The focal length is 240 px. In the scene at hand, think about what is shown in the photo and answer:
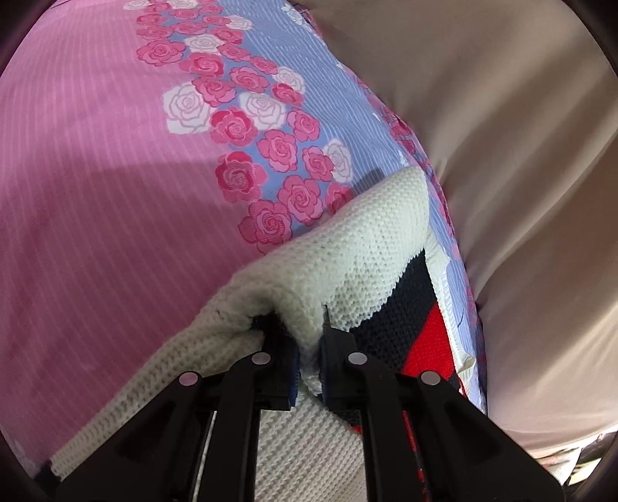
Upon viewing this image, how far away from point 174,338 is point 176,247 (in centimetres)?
3.8

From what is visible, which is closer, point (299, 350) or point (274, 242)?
point (299, 350)

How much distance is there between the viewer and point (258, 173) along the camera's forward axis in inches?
4.91

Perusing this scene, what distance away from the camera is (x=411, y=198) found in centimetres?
17.5

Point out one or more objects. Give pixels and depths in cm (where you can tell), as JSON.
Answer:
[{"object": "pink striped sheet", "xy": [97, 174]}, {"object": "cream knit sweater", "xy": [348, 247], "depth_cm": 13.0}]

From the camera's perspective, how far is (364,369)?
0.247 feet

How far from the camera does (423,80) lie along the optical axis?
27.4cm

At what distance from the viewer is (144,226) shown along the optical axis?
0.082 meters

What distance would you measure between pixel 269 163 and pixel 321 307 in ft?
0.284

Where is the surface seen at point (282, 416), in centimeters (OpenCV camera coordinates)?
(-1.3, 8.5, 10.0)

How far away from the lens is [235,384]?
0.067m

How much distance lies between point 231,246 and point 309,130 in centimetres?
11.2

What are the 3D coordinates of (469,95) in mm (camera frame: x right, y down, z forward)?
(256, -246, 244)

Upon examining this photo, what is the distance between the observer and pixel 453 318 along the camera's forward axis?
268 mm

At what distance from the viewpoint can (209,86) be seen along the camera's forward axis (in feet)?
0.372

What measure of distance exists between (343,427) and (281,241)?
125mm

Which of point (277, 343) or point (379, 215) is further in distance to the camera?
point (379, 215)

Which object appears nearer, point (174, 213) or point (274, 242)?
point (174, 213)
